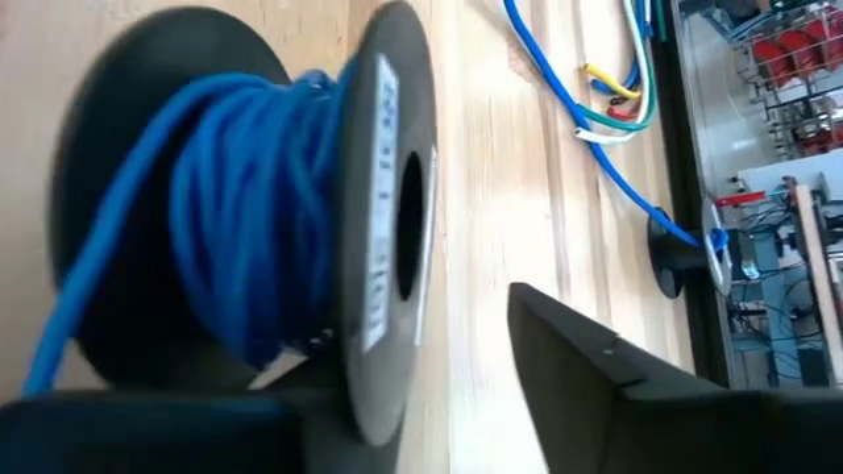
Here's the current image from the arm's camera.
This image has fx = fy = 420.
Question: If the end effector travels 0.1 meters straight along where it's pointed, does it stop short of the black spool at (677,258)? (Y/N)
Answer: Y

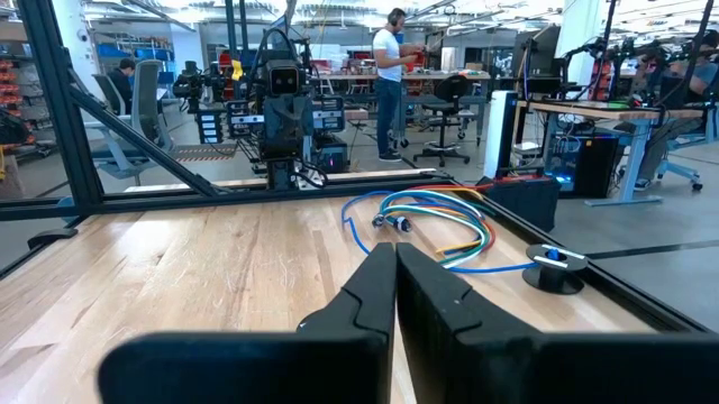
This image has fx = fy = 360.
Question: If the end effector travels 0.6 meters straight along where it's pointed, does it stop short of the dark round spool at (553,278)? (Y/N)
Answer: N

